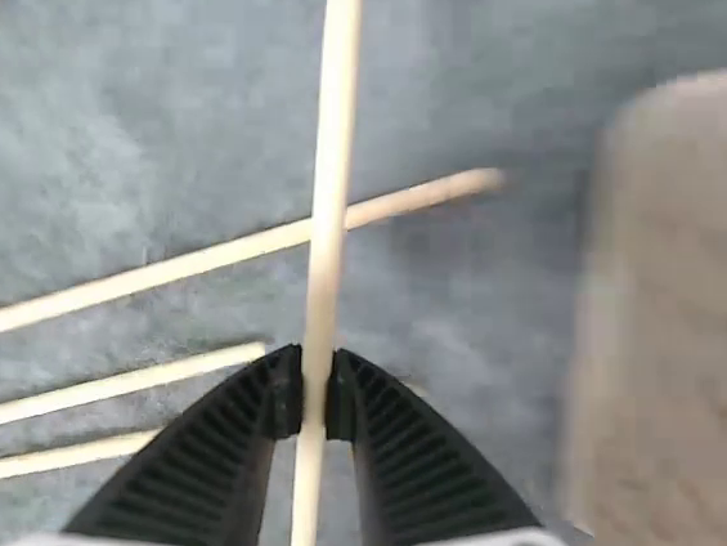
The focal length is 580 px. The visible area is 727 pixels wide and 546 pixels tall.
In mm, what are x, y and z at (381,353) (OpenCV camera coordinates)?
(5, 24, 171)

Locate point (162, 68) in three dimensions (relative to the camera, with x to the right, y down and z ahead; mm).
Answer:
(-48, -49, 139)

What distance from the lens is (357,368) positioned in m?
0.126

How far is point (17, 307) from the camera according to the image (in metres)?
0.157

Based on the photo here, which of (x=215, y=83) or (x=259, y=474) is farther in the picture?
(x=215, y=83)

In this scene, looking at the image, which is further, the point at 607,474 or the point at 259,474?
the point at 607,474

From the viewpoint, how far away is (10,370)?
0.167m

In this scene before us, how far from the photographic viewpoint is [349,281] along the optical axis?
0.162 meters

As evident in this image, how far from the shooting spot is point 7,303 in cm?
15.9

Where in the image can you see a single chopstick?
(331,146)

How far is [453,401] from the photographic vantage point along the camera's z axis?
0.178 meters

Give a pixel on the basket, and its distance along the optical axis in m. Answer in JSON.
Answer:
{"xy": [671, 326], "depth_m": 0.133}

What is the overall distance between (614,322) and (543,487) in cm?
6.6

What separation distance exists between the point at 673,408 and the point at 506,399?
5.4 centimetres

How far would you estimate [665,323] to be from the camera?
135mm

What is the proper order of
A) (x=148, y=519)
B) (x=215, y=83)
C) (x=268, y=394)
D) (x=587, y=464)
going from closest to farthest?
(x=148, y=519) → (x=268, y=394) → (x=215, y=83) → (x=587, y=464)

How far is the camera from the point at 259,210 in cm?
15.3

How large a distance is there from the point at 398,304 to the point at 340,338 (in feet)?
0.064

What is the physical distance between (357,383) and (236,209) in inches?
2.41
